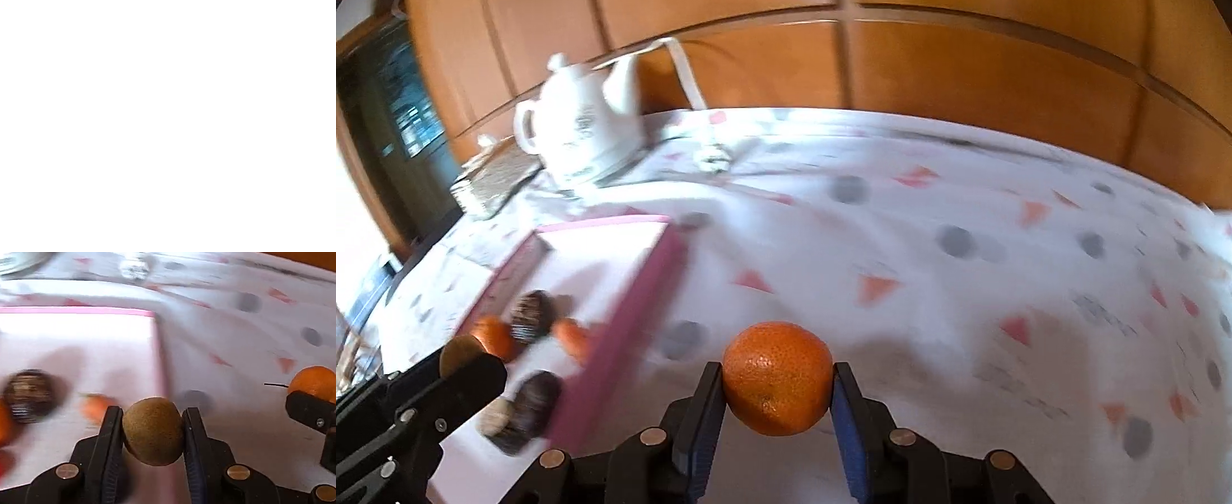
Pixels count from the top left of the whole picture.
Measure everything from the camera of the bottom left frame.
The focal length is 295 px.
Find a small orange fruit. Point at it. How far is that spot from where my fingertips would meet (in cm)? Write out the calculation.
Where the fingertips would meet: pixel (149, 413), depth ≈ 13.1 cm
Small orange fruit: pixel (95, 406), depth ≈ 20.7 cm
Forward = object depth - fingertip depth = 20.7 - 13.1 = 7.6 cm
Right of the fingertips ≈ -3.9 cm
Down from the fingertips ≈ 1.5 cm
Straight-line distance = sqrt(forward^2 + right^2 + down^2) = sqrt(7.6^2 + (-3.9)^2 + 1.5^2) = 8.7 cm
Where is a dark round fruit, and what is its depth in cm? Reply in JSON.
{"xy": [28, 395], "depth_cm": 20.1}
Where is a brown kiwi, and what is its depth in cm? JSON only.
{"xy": [153, 430], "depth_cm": 10.7}
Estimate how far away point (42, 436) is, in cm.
20.1
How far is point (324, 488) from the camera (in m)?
0.063
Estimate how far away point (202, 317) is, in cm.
34.0
